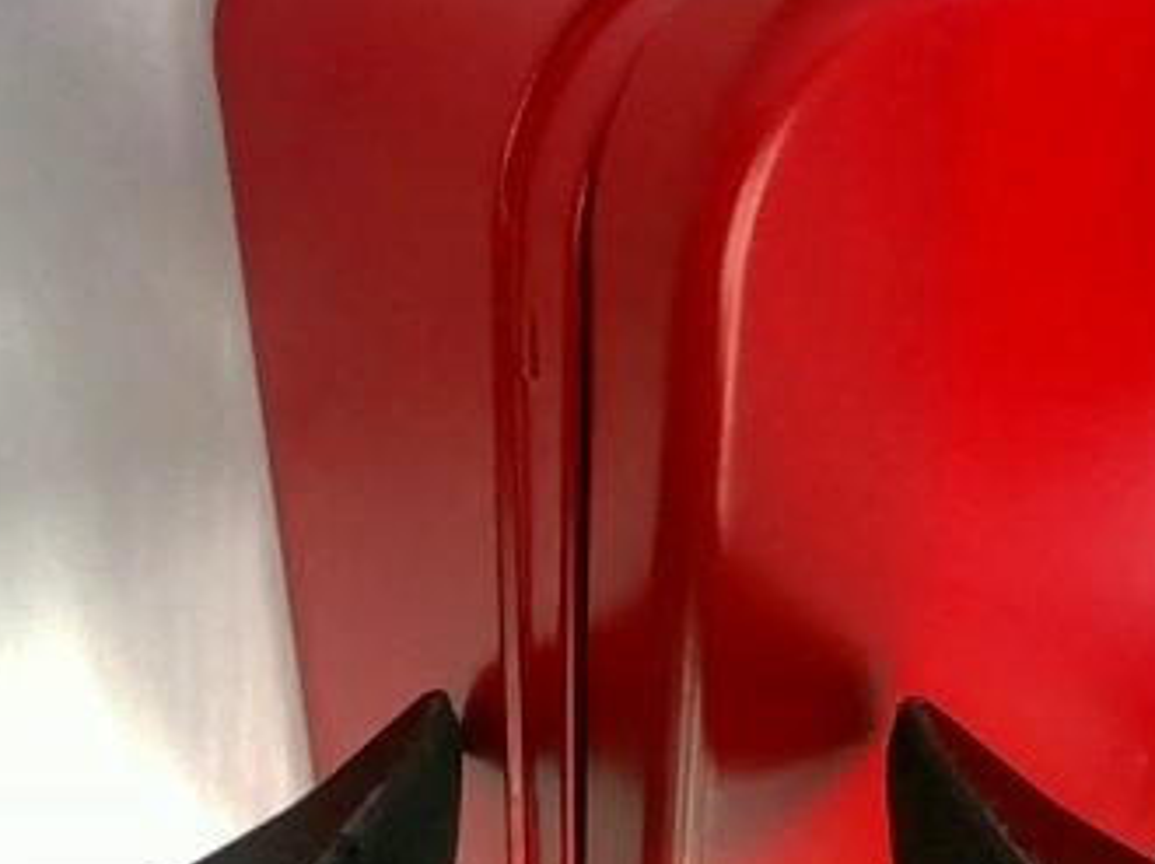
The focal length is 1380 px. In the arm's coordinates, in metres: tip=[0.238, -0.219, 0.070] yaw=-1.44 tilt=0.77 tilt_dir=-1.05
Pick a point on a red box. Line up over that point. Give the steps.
Red box: at (834, 250)
Going straight down, the gripper lands at: (672, 724)
Gap right in the picture ≈ 0.004 m
Gap up in the picture ≈ 0.058 m
Picture right, in the arm's axes = (cos(yaw), sin(yaw)) = (cos(-1.44), sin(-1.44)) = (0.130, -0.991)
Picture up, in the arm's axes = (-sin(yaw), cos(yaw)) = (0.991, 0.130)
Move = gap right × picture right + gap up × picture up = 0.004 × (0.130, -0.991) + 0.058 × (0.991, 0.130) = (0.058, 0.004) m
Target = tip + move = (0.238, -0.219) + (0.058, 0.004) = (0.296, -0.215) m
Length of the move = √(0.058² + 0.004²) = 0.058 m
Lined up already (within 0.02 m)? 0.058 ≥ 0.02, so no
